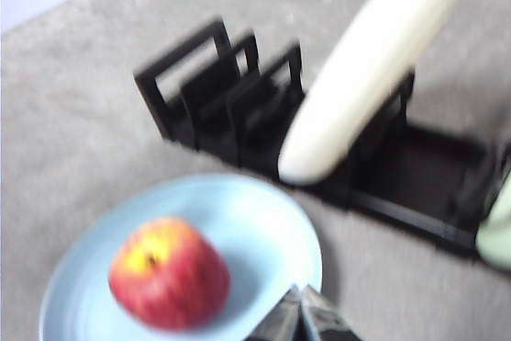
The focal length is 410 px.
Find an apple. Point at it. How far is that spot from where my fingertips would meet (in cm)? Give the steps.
Where the fingertips would meet: at (300, 298), depth ≈ 13.4 cm
Apple: at (168, 277), depth ≈ 24.1 cm
Forward = object depth − fingertip depth = 24.1 − 13.4 = 10.7 cm
Right of the fingertips ≈ -7.7 cm
Down from the fingertips ≈ 0.8 cm
Straight-line distance = √(forward² + right² + down²) = √(10.7² + (-7.7)² + 0.8²) = 13.2 cm
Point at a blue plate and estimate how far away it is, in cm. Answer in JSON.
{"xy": [258, 228], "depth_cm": 34.1}
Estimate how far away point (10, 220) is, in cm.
38.7
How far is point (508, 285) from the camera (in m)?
0.291
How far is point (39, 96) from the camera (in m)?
0.520
